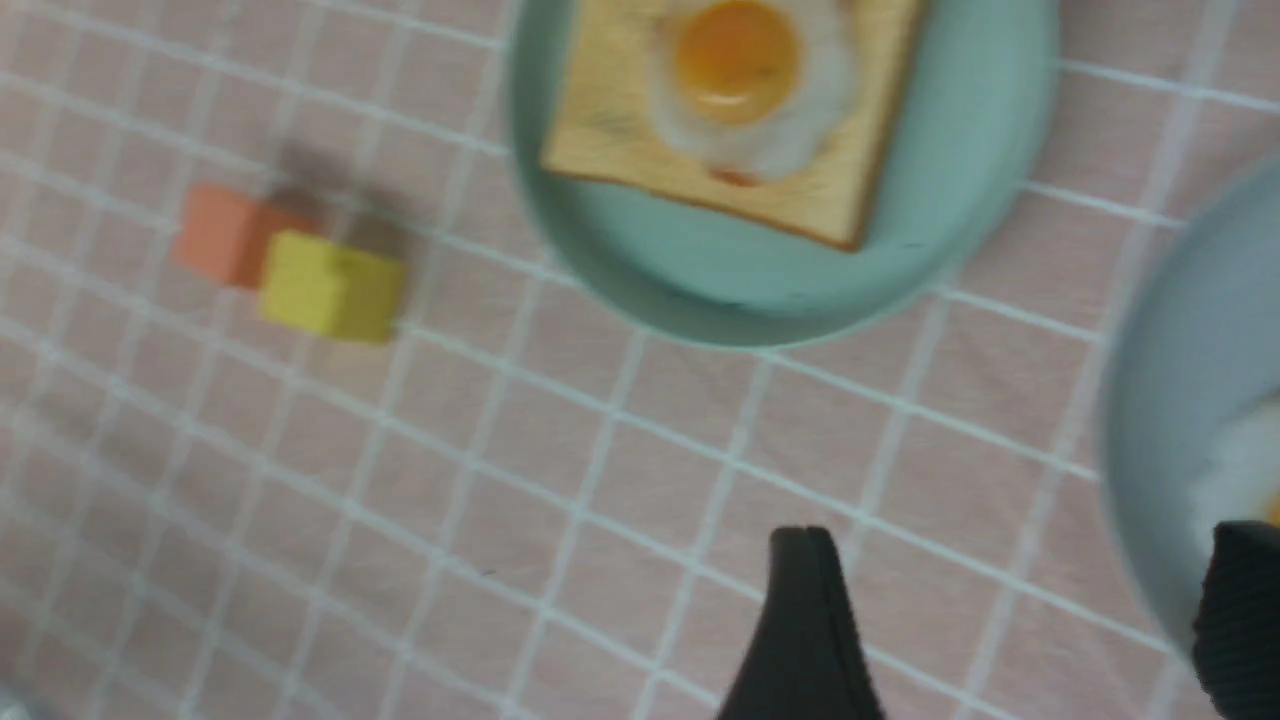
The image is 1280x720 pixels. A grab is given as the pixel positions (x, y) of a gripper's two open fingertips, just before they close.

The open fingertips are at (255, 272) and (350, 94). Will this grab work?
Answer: No

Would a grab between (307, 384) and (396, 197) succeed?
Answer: Yes

